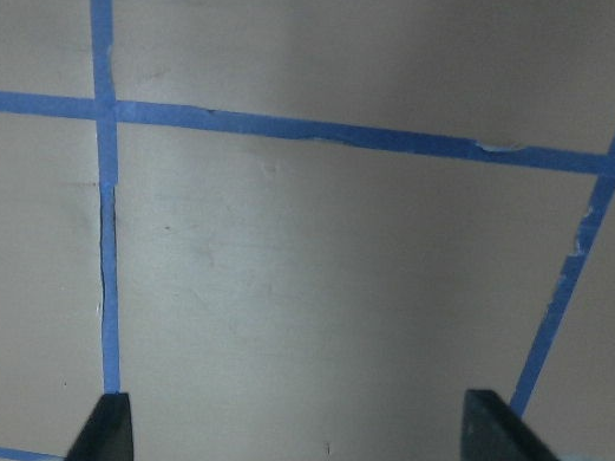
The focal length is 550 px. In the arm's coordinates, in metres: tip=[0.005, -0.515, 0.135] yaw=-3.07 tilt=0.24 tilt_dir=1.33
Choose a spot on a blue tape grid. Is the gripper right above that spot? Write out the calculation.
Blue tape grid: at (100, 109)
Where the gripper would land: (304, 232)
Offset right in the picture ≈ -0.098 m
Offset up in the picture ≈ 0.061 m
Picture right, in the arm's axes = (cos(yaw), sin(yaw)) = (cos(-3.07), sin(-3.07)) = (-0.997, -0.072)
Picture up, in the arm's axes = (-sin(yaw), cos(yaw)) = (0.072, -0.997)
Move = offset right × picture right + offset up × picture up = -0.098 × (-0.997, -0.072) + 0.061 × (0.072, -0.997) = (0.102, -0.054) m
Target = tip + move = (0.005, -0.515) + (0.102, -0.054) = (0.107, -0.569) m
Distance to move = √(0.102² + (-0.054)²) = 0.115 m
Lined up (within 0.02 m)? 0.115 ≥ 0.02, so no
